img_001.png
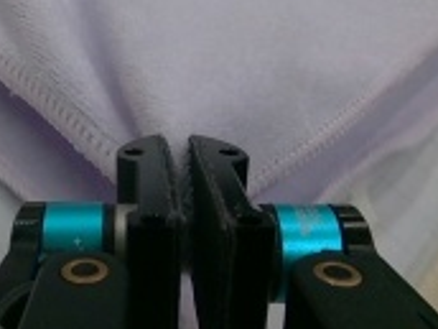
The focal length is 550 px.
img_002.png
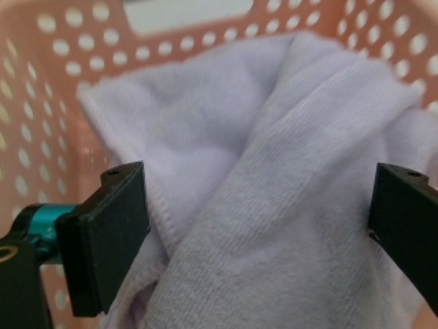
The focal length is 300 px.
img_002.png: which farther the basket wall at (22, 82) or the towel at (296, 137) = basket wall
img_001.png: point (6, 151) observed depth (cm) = 13.5
